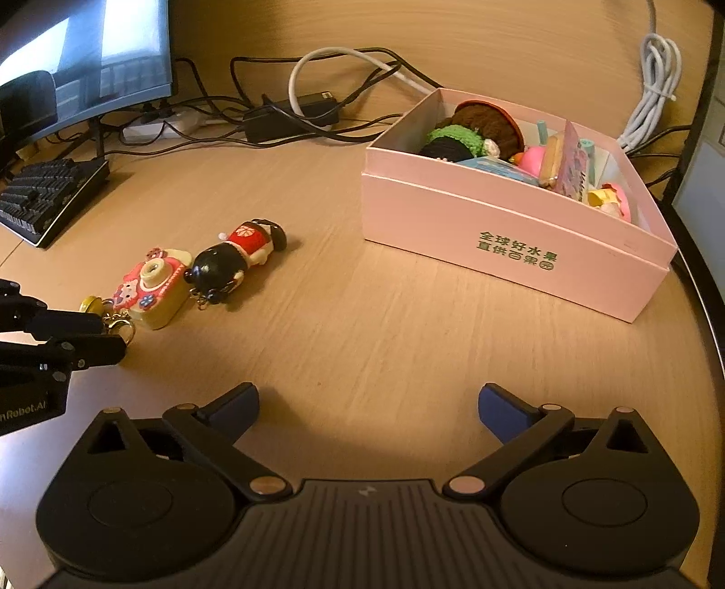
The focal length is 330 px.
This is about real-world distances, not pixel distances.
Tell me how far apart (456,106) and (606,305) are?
0.770ft

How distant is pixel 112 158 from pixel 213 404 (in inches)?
20.05

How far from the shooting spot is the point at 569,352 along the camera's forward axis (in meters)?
0.161

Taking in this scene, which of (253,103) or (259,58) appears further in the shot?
(253,103)

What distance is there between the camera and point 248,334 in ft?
0.566

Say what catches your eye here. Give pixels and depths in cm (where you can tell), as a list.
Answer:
- power strip [159,125]: 38.5 cm
- pink box [508,227]: 17.1 cm
- monitor [82,59]
- black-haired doll keychain [236,263]: 18.3 cm
- black keyboard [50,195]

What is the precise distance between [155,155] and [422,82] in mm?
349

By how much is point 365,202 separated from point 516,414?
0.151 meters

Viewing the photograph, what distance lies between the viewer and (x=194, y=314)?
0.595 feet

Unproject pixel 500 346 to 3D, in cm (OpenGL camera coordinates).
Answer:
(7.1, -2.1, -16.6)

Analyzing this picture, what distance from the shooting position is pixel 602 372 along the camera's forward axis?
0.497ft

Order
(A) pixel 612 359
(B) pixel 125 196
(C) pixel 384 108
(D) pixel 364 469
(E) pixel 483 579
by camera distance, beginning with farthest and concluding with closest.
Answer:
(C) pixel 384 108, (B) pixel 125 196, (A) pixel 612 359, (D) pixel 364 469, (E) pixel 483 579

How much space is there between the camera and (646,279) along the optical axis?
0.146 metres

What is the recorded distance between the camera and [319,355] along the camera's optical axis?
0.538ft

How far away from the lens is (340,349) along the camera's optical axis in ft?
0.547

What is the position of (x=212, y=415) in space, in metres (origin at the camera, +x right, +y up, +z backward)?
(-0.046, -0.033, -0.091)

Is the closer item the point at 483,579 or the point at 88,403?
the point at 483,579

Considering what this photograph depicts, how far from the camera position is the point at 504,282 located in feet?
0.640
